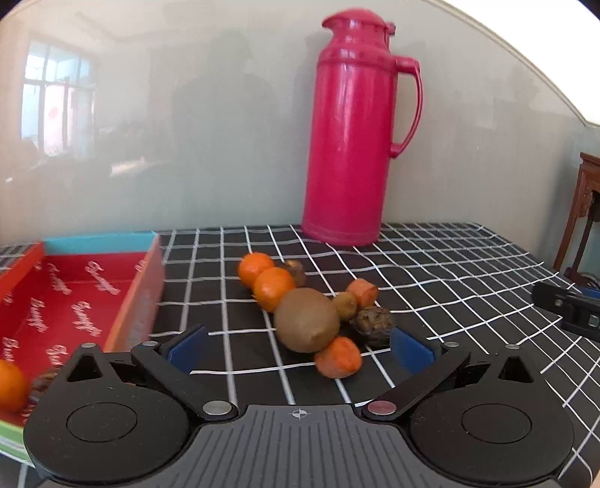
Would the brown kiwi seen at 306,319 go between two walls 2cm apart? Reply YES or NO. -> NO
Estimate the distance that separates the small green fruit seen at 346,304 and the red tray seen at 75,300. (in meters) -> roughly 0.288m
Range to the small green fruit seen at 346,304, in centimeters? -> Estimated at 25.0cm.
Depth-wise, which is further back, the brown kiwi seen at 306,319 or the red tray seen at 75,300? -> The red tray is deeper.
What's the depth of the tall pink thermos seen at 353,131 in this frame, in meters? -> Somewhere near 0.363m.
